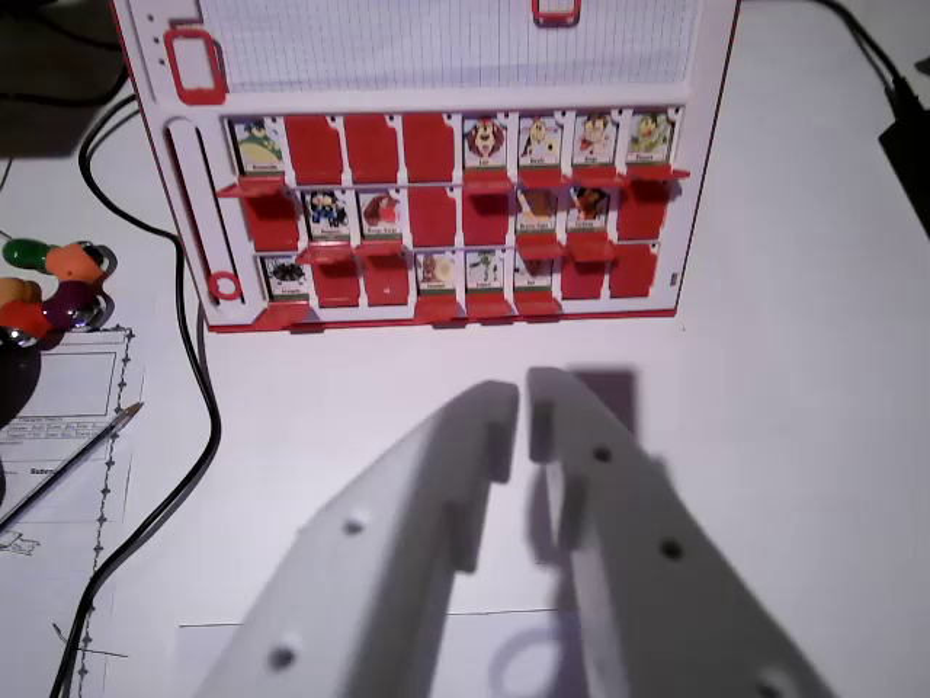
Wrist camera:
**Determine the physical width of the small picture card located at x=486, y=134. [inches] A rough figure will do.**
1 inch, roughly.

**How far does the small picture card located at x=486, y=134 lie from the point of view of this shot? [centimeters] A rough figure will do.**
I'd say 28 centimeters.

